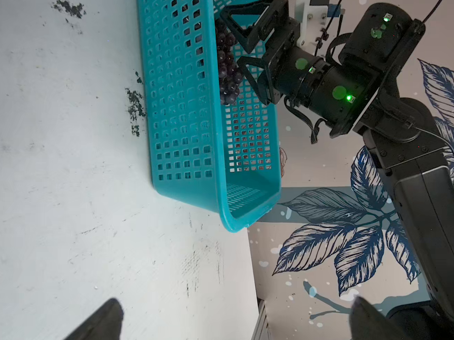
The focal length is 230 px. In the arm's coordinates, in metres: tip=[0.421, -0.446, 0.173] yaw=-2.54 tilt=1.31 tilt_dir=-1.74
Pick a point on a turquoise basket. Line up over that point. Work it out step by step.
Turquoise basket: at (213, 143)
Going straight down, the gripper lands at: (10, 287)
Gap right in the image ≈ 0.066 m
Gap up in the image ≈ 0.101 m
Image right, in the arm's axes = (cos(yaw), sin(yaw)) = (cos(-2.54), sin(-2.54)) = (-0.824, -0.566)
Image up, in the arm's axes = (-sin(yaw), cos(yaw)) = (0.566, -0.824)
Move = gap right × image right + gap up × image up = 0.066 × (-0.824, -0.566) + 0.101 × (0.566, -0.824) = (0.003, -0.121) m
Goal = tip + move = (0.421, -0.446) + (0.003, -0.121) = (0.424, -0.567) m
Length of the move = √(0.003² + (-0.121)²) = 0.121 m
Lined up to begin with (within 0.02 m)? 0.121 ≥ 0.02, so no
